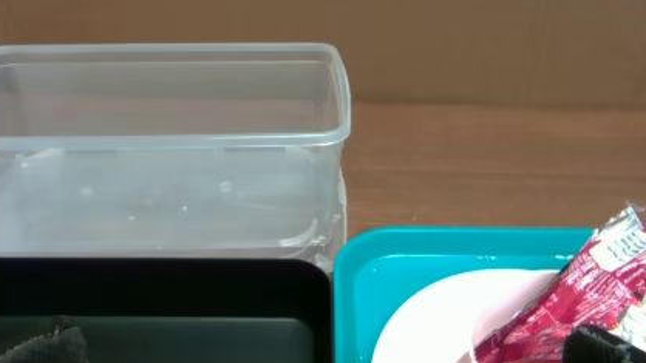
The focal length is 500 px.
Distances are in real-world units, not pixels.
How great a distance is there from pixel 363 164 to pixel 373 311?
191mm

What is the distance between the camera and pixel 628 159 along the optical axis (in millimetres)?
497

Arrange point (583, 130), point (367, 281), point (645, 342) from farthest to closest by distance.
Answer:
point (583, 130), point (367, 281), point (645, 342)

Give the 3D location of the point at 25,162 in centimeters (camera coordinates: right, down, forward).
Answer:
(-18.5, -1.2, 31.1)

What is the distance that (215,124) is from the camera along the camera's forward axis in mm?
488

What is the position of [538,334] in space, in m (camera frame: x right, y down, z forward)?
(0.098, 0.070, 0.229)

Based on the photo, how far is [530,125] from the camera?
1.839ft

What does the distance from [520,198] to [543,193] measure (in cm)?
2.5

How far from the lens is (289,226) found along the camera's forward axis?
36.5 centimetres

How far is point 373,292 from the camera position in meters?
0.337

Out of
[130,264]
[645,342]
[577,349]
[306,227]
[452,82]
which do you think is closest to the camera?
[577,349]

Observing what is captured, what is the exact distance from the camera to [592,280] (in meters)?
0.260

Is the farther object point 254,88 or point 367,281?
point 254,88

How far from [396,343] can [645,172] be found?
0.348m

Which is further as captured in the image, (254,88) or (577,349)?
(254,88)

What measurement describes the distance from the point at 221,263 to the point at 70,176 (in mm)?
115

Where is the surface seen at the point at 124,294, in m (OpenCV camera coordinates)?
(-0.121, 0.069, 0.309)

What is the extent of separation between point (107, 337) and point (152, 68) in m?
0.249

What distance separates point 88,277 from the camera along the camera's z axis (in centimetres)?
30.4

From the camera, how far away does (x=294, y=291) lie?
30.7 centimetres

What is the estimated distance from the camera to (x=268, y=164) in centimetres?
31.8

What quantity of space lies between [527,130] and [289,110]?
0.875 ft
